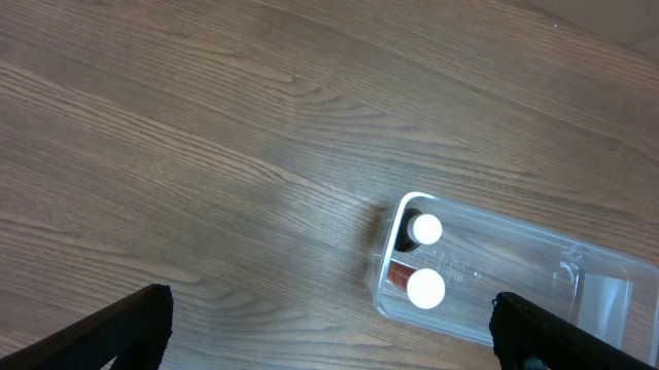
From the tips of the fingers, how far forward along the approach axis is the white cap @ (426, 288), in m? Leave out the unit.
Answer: 0.153
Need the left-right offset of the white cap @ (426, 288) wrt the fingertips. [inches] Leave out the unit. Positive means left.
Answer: -3.3
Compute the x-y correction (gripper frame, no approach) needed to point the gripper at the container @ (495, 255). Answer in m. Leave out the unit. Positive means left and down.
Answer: (-0.224, 0.212)
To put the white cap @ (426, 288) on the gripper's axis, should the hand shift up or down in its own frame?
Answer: down
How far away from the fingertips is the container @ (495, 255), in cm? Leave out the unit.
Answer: 42.6
